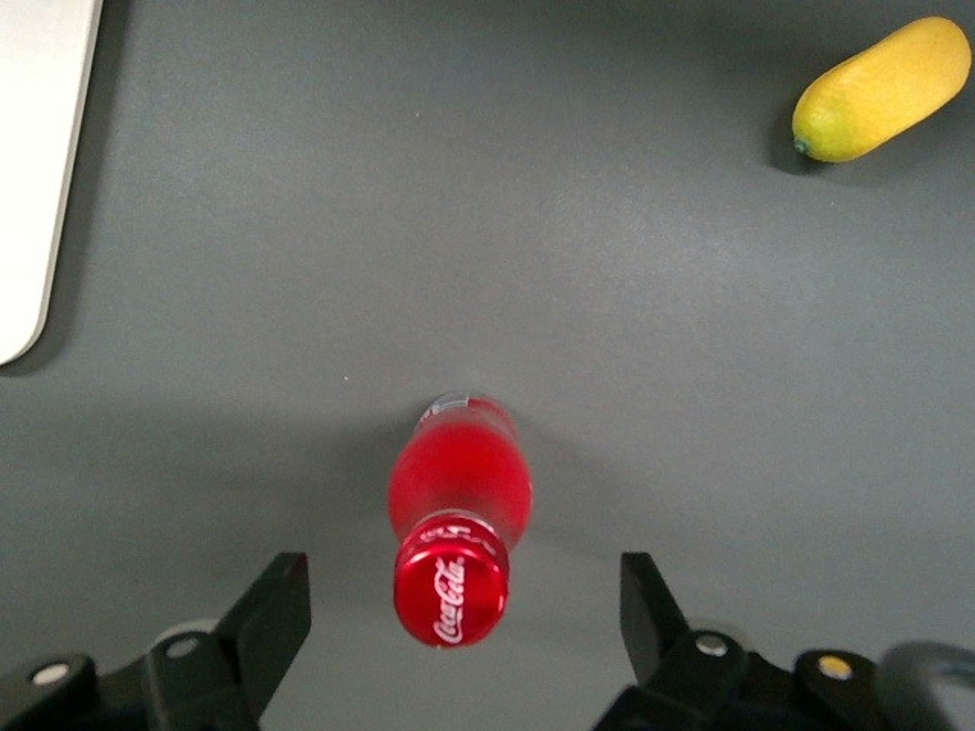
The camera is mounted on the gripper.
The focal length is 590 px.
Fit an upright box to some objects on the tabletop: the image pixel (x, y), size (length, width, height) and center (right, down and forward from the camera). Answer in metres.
1. red coca-cola bottle: [460, 495]; [0.045, 0.037, 0.185]; [-0.010, 0.038, 0.224] m

